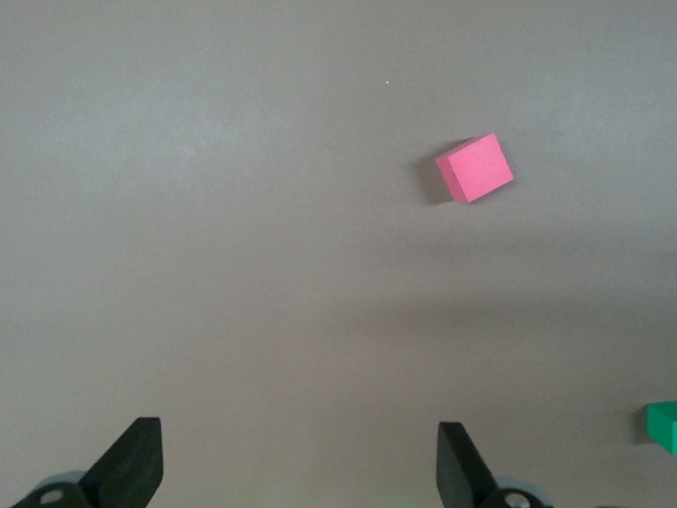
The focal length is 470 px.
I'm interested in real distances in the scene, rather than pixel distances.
est. distance the spot at [70, 386] to the spot at [429, 503]: 53.9 centimetres
viewer distance to the spot at [74, 45]: 56.6 centimetres
measured depth of the spot at [70, 386]: 63.2 centimetres
